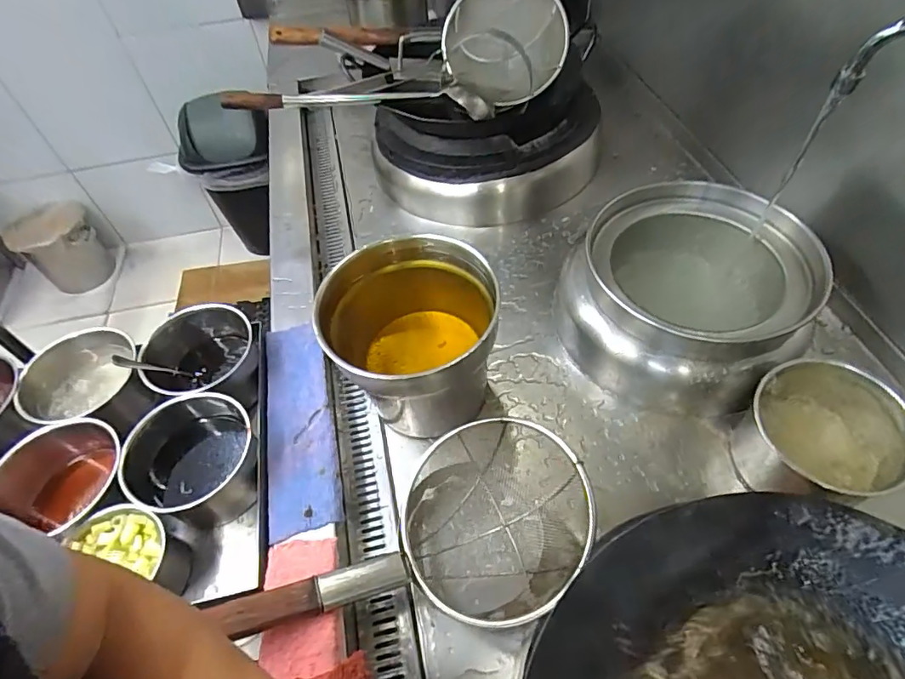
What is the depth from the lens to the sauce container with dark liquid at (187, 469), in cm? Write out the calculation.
Edge pixels: (119, 461), (258, 460)
Actual size across the line of sight ≈ 18.3 cm
Apparent size = √((258 − 119)² + (461 − 460)²) = 139 px
Focal length ≈ 500 px
Distance from the camera = focal length × actual size ÷ apparent size = 500 × 18.3 ÷ 139 = 65.8 cm
